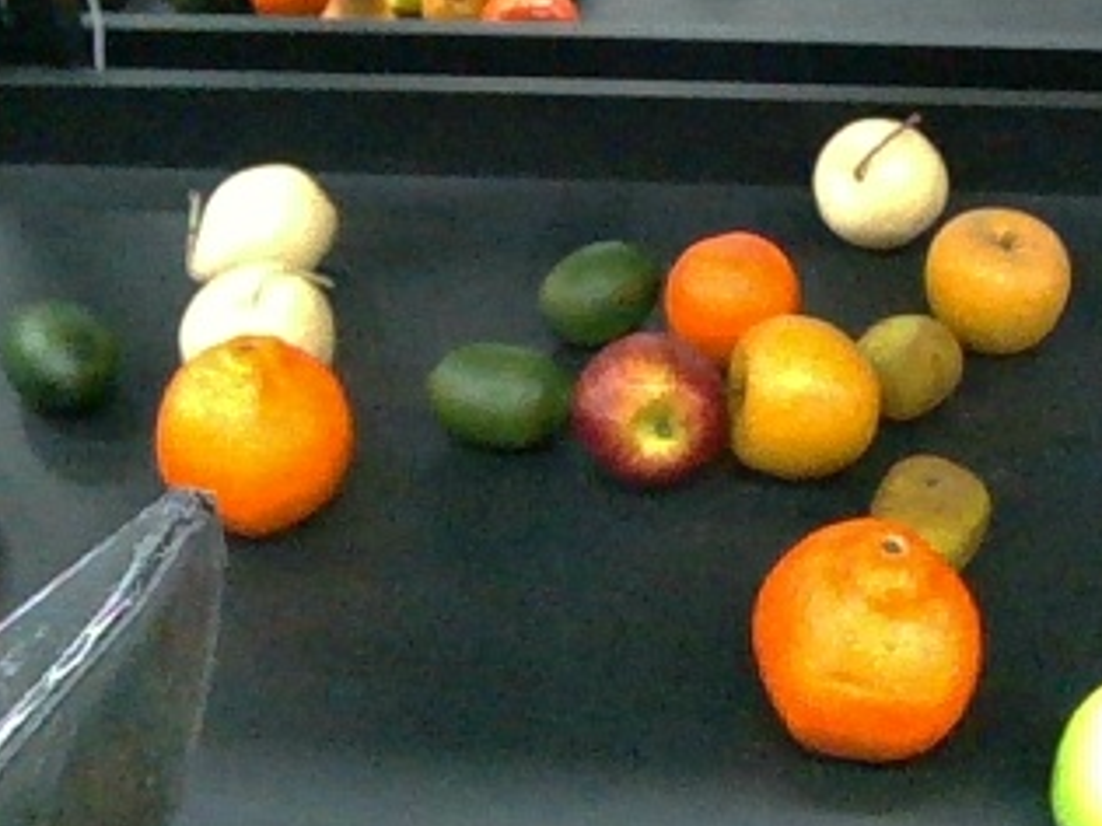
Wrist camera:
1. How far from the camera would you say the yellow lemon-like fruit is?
72.1 centimetres
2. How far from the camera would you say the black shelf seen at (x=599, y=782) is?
58.6 centimetres
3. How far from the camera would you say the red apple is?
71.6 centimetres
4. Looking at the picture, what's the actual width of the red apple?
8.0 centimetres
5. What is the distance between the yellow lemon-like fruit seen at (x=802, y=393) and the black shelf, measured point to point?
22.4 centimetres
